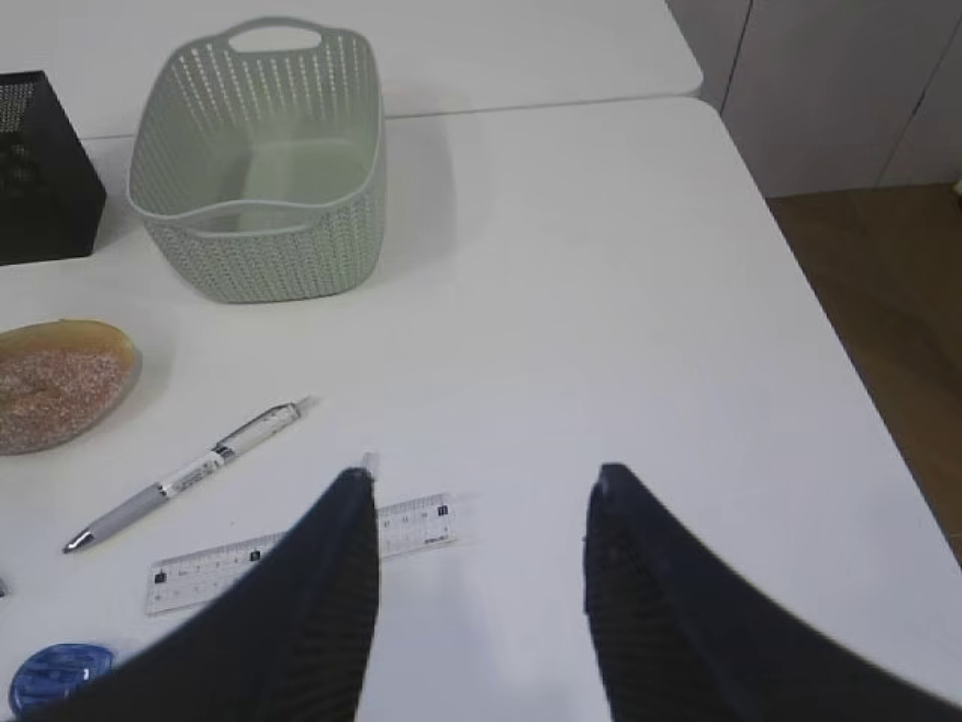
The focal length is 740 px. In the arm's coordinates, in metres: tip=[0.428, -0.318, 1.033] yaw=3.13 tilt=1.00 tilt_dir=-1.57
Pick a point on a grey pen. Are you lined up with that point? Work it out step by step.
Grey pen: at (259, 429)
Where the gripper would land if it went straight down: (482, 695)
Error right in the image ~ -0.128 m
Error up in the image ~ 0.143 m
Image right, in the arm's axes = (cos(yaw), sin(yaw)) = (cos(3.13), sin(3.13)) = (-1.000, 0.012)
Image up, in the arm's axes = (-sin(yaw), cos(yaw)) = (-0.012, -1.000)
Move = error right * image right + error up * image up = -0.128 * (-1.000, 0.012) + 0.143 * (-0.012, -1.000) = (0.126, -0.145) m
Target = tip + move = (0.428, -0.318) + (0.126, -0.145) = (0.554, -0.463) m
Length of the move = sqrt(0.126**2 + (-0.145)**2) = 0.192 m
Lined up (within 0.02 m)? 0.192 >= 0.02, so no
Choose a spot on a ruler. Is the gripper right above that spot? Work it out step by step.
Ruler: at (415, 525)
Where the gripper would land if it went straight down: (482, 695)
Error right in the image ~ -0.034 m
Error up in the image ~ 0.081 m
Image right, in the arm's axes = (cos(yaw), sin(yaw)) = (cos(3.13), sin(3.13)) = (-1.000, 0.012)
Image up, in the arm's axes = (-sin(yaw), cos(yaw)) = (-0.012, -1.000)
Move = error right * image right + error up * image up = -0.034 * (-1.000, 0.012) + 0.081 * (-0.012, -1.000) = (0.033, -0.081) m
Target = tip + move = (0.428, -0.318) + (0.033, -0.081) = (0.461, -0.399) m
Length of the move = sqrt(0.033**2 + (-0.081)**2) = 0.087 m
Lined up (within 0.02 m)? 0.087 >= 0.02, so no
